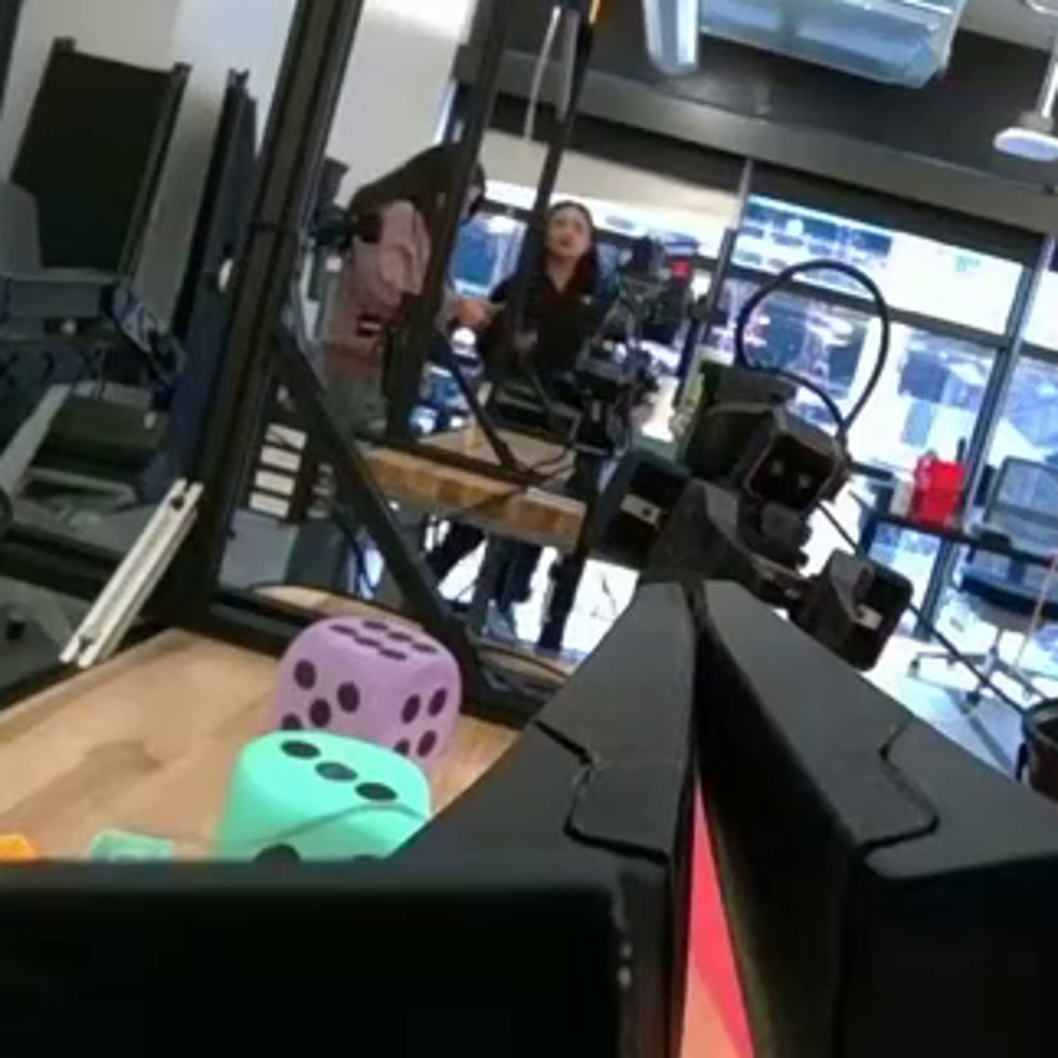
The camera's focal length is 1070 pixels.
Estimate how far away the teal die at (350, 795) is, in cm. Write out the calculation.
Real size ≈ 7.7 cm
Edge pixels: (227, 795), (427, 795)
Size in pixels = 427 - 227 = 200 px
Depth = focal length × real size / size in pixels = 1070 × 7.7 / 200 = 41.2 cm
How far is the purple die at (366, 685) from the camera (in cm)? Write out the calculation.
Real size ≈ 10.1 cm
Edge pixels: (284, 663), (455, 709)
Size in pixels = √((455 - 284)² + (709 - 663)²) = 177 px
Depth = focal length × real size / size in pixels = 1070 × 10.1 / 177 = 61.1 cm
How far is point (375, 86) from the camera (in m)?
3.89
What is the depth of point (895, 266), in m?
4.65
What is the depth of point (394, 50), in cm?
390.0
